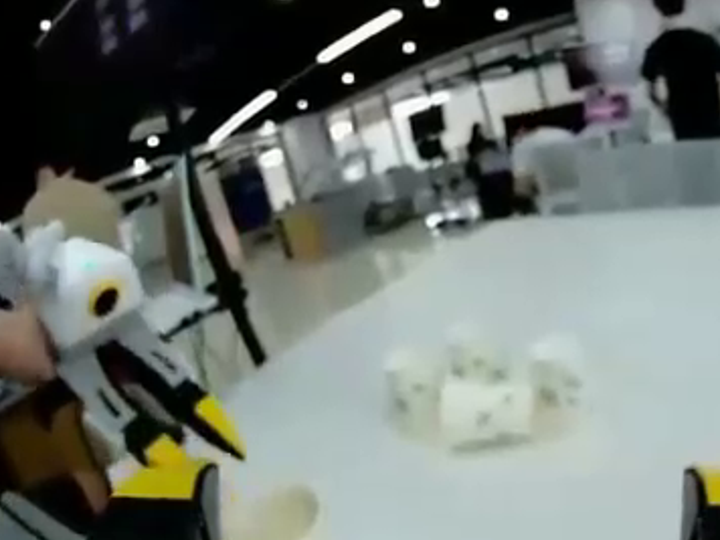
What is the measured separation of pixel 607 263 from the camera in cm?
68.9

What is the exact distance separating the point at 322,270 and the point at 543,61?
3.87 metres

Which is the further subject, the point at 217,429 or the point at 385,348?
the point at 385,348

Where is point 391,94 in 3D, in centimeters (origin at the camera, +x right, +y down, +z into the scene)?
(35.2, -239.8, 551.3)

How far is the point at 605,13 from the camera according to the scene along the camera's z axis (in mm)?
3749

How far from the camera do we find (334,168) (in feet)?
18.80

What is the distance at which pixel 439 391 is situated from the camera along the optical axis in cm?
41.0

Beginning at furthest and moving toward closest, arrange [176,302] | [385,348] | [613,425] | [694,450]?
[176,302] > [385,348] > [613,425] > [694,450]

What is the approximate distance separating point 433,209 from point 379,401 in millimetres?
5272

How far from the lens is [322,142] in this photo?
5686 mm

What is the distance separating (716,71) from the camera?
147.1cm

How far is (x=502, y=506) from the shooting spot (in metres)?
0.29

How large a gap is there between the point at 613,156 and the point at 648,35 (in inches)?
164.48

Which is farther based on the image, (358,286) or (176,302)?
(358,286)

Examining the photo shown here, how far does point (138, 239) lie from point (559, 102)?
19.611 ft

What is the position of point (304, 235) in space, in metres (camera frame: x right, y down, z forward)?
(-0.732, -0.445, 5.568)

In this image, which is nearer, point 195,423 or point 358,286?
point 195,423

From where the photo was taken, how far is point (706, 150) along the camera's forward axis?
0.77 meters

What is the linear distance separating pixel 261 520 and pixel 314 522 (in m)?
0.06

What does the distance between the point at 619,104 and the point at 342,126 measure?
385.8cm

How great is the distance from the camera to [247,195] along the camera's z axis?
19.038 feet

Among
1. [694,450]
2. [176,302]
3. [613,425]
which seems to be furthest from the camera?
[176,302]

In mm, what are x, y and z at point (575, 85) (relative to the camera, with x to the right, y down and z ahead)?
(1464, -1337, 2563)
